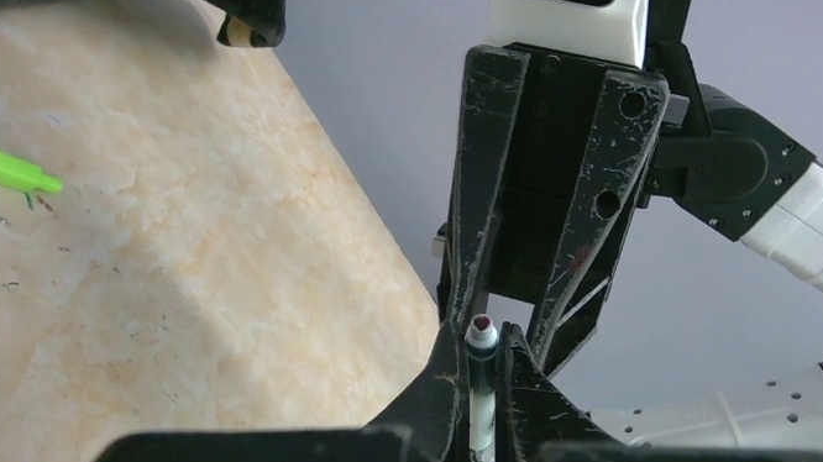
Quick one: lateral offset from the jaws to the small green pen cap, in mm?
246 mm to the left
tcp to the small green pen cap along the approach axis, how far
Use mm.
around 127 mm
